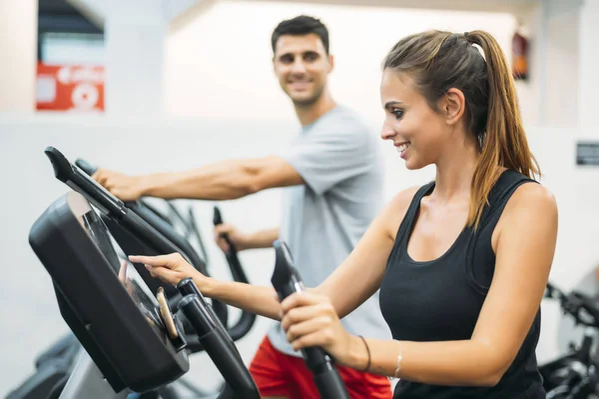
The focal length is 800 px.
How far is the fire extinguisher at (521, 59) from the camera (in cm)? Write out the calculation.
Edges: (518, 31), (518, 80)
Actual span ≈ 32.1 cm
Apparent span = 80 - 31 = 49 px
Depth = focal length × actual span / apparent span = 800 × 32.1 / 49 = 524.1 cm
